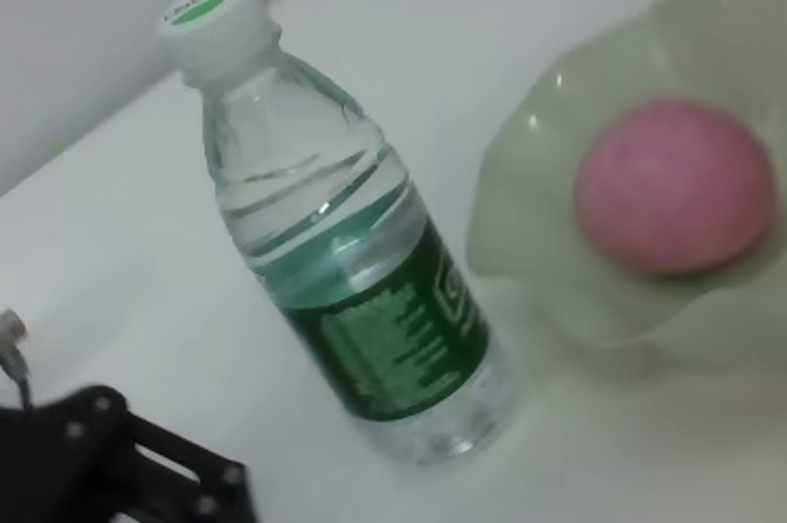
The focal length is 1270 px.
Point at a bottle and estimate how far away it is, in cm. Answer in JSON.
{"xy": [330, 226], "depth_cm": 37.9}
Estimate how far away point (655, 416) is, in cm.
41.0
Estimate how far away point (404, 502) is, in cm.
43.5
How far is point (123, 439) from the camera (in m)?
0.32
